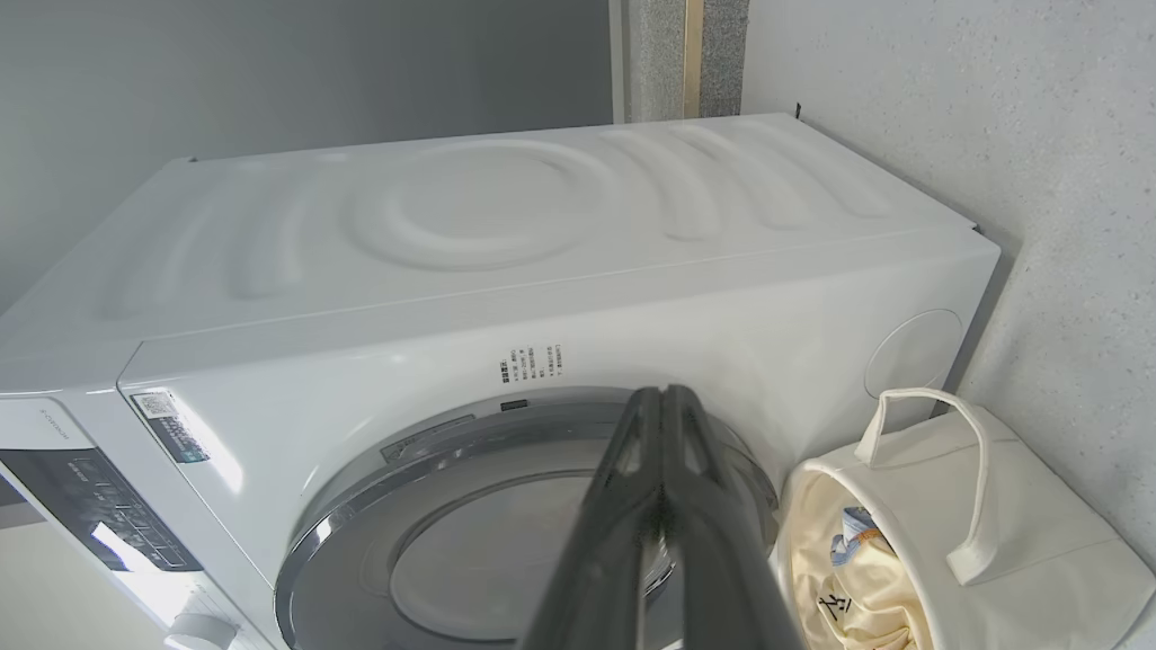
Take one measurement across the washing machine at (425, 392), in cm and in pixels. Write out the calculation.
Physical size ≈ 81.1 cm
Endpoints: (167, 641), (710, 119)
Size in pixels = sqrt((710 - 167)^2 + (641 - 119)^2) = 753 px
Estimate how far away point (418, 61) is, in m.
1.021
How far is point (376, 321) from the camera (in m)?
0.388
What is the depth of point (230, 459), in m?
0.406
